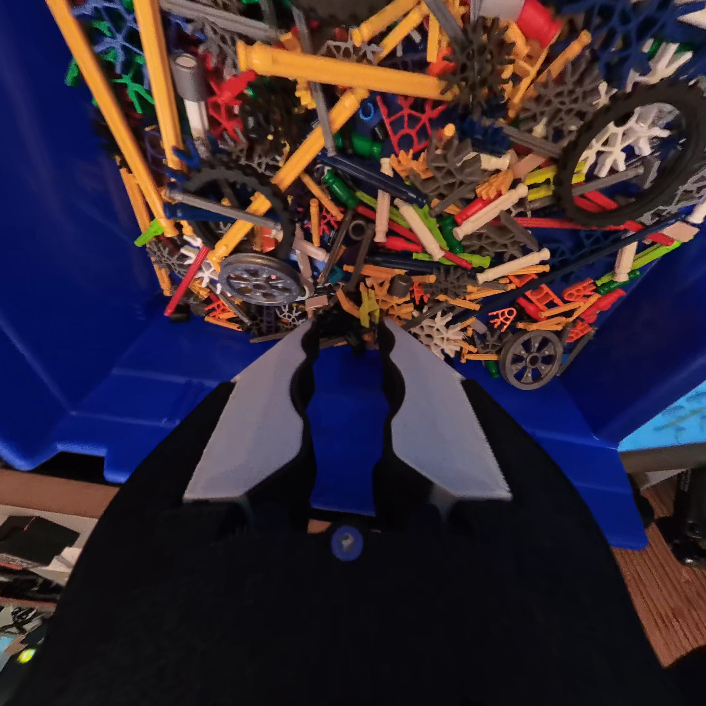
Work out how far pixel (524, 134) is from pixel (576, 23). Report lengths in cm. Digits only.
2.8

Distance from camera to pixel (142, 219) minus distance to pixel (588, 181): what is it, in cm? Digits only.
2.8

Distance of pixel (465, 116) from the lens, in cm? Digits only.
10.7

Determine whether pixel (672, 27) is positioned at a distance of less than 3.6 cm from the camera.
no

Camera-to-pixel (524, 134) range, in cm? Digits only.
10.7

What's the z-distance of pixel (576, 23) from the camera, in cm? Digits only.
9.0

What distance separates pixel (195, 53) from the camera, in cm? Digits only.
9.7

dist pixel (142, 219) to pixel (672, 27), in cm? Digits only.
20.7

